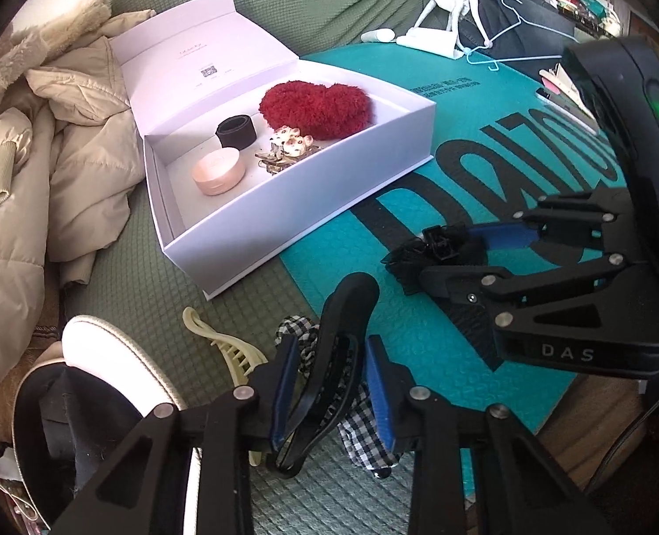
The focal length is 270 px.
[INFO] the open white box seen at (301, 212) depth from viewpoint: 206 millimeters
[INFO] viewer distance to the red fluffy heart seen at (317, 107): 247 millimeters
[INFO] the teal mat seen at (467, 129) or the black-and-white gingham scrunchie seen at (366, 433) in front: The black-and-white gingham scrunchie
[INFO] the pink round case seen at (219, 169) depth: 251 millimeters
